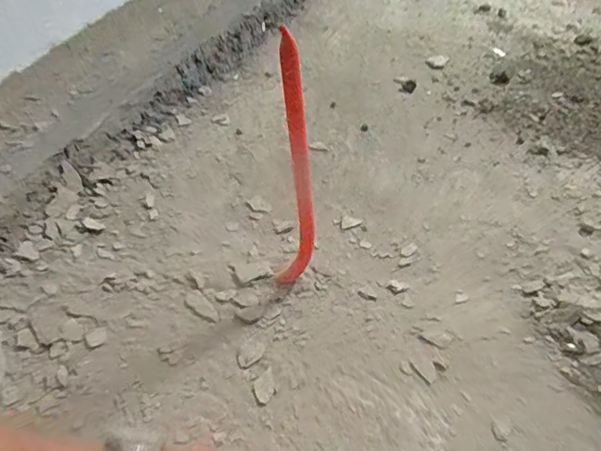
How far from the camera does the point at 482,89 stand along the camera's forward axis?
3.689 feet

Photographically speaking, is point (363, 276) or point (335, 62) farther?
point (335, 62)

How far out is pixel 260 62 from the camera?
1.20 meters

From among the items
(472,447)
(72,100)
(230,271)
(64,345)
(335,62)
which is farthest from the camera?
(335,62)

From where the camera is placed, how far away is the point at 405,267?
2.499ft

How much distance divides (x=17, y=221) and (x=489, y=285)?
27.11 inches

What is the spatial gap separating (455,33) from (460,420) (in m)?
1.05

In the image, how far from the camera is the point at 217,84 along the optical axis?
1122 mm

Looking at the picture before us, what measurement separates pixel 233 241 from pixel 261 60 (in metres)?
0.57

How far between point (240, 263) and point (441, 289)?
0.945 feet

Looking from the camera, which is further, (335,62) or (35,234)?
(335,62)

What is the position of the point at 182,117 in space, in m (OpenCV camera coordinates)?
(-0.232, -0.214, 1.028)

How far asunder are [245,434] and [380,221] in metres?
0.40

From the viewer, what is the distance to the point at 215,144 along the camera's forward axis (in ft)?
3.19

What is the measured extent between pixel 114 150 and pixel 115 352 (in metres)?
0.41

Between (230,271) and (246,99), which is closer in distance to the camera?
(230,271)

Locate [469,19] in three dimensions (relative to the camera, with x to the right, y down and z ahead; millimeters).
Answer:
(451, -549, 1395)

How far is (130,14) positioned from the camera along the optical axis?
122.8 centimetres

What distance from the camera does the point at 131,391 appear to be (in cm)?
61.2

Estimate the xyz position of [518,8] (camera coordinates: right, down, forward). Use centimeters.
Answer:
(60.3, -59.9, 144.2)

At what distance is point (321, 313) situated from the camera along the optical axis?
0.71m

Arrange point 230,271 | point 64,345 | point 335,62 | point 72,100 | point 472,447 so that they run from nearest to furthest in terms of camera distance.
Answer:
point 472,447
point 64,345
point 230,271
point 72,100
point 335,62

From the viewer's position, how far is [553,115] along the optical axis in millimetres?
1043
